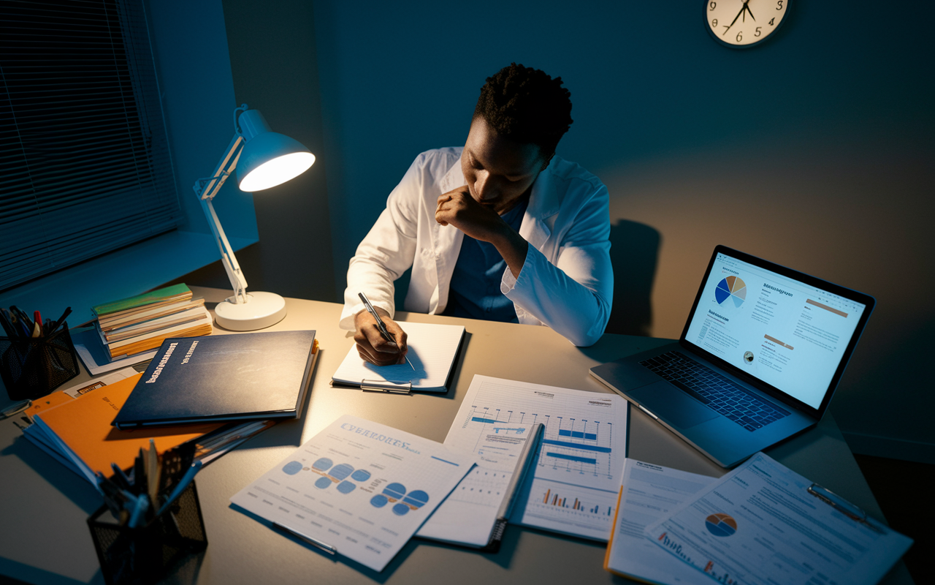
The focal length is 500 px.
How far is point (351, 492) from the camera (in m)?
0.791
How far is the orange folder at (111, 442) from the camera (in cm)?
88.6
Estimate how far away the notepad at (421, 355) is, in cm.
111.6
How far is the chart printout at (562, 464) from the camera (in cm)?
90.3
